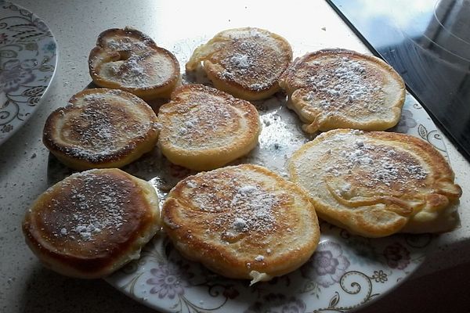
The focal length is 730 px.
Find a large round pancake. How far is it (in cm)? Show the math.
Position in the image: (377, 182)
Endpoints: (290, 162), (457, 199)
Size in the image = sqrt((457 - 290)^2 + (199 - 162)^2) = 171 px
Physical size: about 10.5 cm
Depth = focal length * physical size / size in the image = 730 * 10.5 / 171 = 44.8 cm
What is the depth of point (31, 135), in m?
0.50
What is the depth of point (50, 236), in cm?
40.6
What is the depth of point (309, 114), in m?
0.50
